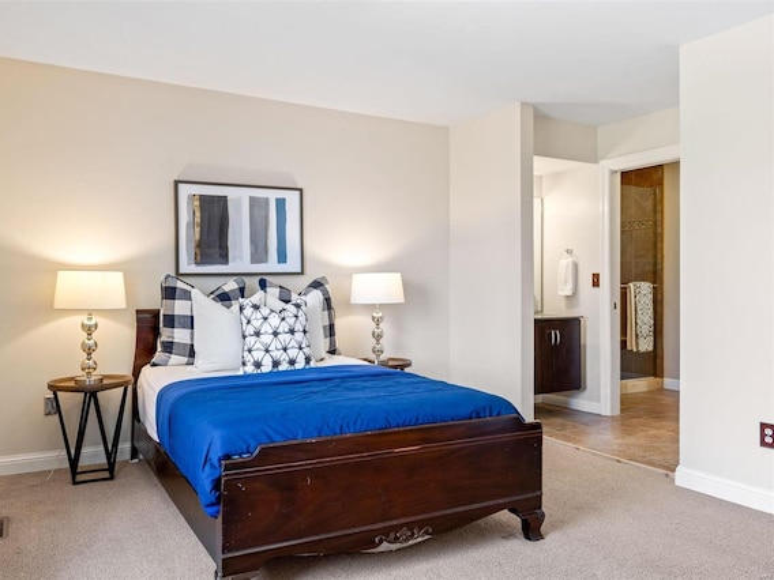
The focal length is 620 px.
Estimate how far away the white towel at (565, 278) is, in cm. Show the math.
Opposite edges: (567, 254), (566, 296)
Real size: about 36.6 cm
Size in the image = sqrt((567 - 566)^2 + (296 - 254)^2) = 42 px
Depth = focal length * real size / size in the image = 620 * 36.6 / 42 = 540.3 cm
